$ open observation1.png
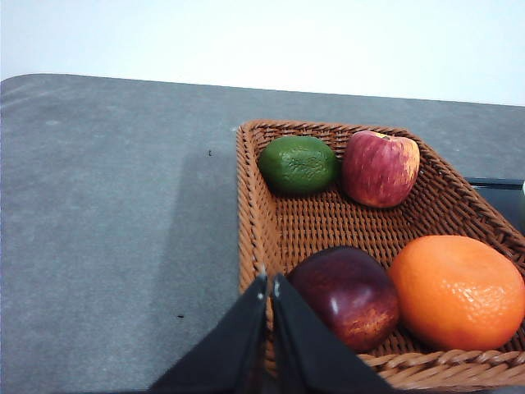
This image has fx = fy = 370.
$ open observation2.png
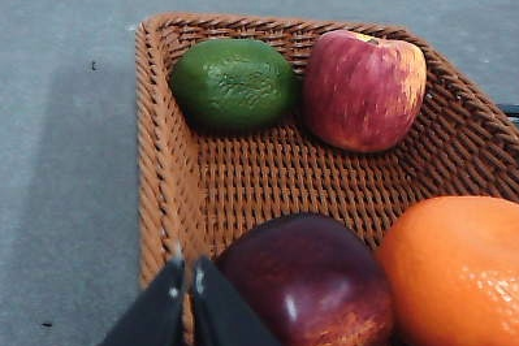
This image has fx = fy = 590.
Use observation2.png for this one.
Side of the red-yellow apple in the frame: right.
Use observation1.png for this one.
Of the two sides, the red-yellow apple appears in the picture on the right.
